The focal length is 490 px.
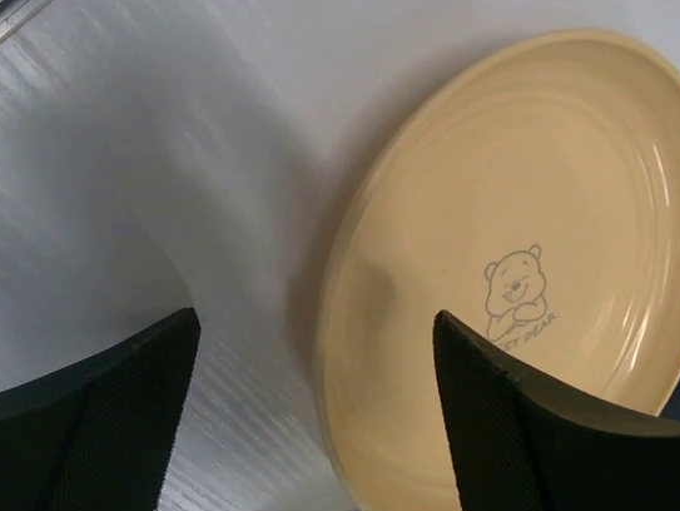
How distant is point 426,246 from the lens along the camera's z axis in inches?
7.15

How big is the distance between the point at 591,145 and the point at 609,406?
15.6 centimetres

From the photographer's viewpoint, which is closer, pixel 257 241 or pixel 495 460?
pixel 495 460

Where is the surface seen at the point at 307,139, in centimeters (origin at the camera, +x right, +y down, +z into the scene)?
(-1.0, -3.6, 15.4)

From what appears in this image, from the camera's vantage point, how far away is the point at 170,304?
14.7 centimetres

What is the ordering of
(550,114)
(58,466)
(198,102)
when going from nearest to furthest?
(58,466)
(198,102)
(550,114)

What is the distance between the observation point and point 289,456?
17.8cm

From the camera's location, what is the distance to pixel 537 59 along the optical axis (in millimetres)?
173

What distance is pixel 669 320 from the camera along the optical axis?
0.24m

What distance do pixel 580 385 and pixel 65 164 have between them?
0.23 m

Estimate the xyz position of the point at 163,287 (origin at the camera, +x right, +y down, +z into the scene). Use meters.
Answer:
(-0.052, 0.009, 0.145)

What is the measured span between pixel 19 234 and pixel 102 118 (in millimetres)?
37

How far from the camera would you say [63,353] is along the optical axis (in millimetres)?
137

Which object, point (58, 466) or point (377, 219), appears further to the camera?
point (377, 219)

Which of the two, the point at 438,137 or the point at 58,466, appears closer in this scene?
the point at 58,466

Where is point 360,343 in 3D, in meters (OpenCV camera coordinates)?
(0.007, 0.032, 0.177)

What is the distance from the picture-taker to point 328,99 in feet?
0.50

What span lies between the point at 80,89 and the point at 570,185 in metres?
0.18

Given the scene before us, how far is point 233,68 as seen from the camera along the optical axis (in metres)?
0.14

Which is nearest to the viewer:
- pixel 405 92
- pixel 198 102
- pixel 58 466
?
pixel 58 466

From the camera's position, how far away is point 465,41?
17.0 cm

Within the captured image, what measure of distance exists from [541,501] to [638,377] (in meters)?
0.21

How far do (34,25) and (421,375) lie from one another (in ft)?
0.55
